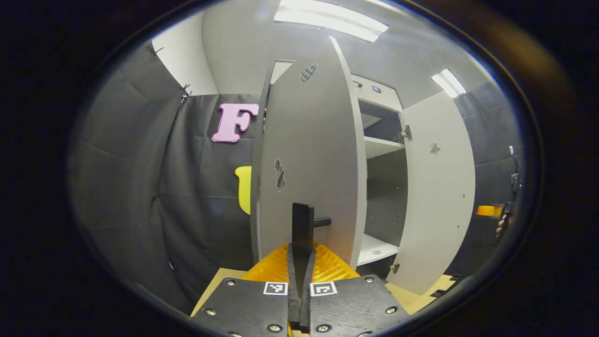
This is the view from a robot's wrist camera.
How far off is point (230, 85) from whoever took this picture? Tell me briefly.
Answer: Approximately 176 cm.
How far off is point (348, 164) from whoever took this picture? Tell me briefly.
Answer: Approximately 14 cm.
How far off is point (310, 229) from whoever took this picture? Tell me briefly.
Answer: Approximately 12 cm.
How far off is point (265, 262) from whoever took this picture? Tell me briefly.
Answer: Approximately 9 cm.
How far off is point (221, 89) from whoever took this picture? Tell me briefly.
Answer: Approximately 180 cm.
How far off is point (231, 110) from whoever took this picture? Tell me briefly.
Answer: Approximately 81 cm.
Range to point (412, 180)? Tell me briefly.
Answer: 40 cm or so.
